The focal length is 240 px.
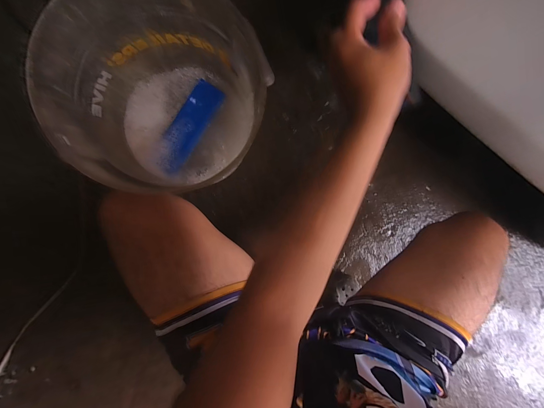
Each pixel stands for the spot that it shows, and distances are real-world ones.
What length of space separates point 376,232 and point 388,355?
0.392 m

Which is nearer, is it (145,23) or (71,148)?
(71,148)

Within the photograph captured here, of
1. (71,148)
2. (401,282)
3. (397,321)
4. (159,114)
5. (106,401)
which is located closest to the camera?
(71,148)

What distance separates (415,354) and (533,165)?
34.9cm

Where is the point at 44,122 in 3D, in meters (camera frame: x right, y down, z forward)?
(-0.302, -0.108, 0.314)

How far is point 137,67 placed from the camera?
0.493 meters

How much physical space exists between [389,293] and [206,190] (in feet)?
1.577

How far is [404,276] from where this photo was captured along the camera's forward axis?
1.486 ft

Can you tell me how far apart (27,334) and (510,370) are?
4.541 feet

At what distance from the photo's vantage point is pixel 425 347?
0.375m

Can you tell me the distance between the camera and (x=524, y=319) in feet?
2.479

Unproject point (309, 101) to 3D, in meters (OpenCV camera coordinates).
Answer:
(0.104, -0.287, 0.662)

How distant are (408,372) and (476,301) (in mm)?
170

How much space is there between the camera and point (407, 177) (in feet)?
2.275

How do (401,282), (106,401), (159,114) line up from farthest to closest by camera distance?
1. (106,401)
2. (159,114)
3. (401,282)

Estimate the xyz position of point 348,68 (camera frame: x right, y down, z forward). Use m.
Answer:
(0.081, -0.144, 0.252)

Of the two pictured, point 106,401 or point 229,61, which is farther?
point 106,401

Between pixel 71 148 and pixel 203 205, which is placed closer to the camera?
pixel 71 148

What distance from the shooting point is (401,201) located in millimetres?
702

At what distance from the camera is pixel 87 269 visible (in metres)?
0.559

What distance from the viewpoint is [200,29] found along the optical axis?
409mm

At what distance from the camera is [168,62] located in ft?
1.641

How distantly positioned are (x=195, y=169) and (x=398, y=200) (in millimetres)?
575
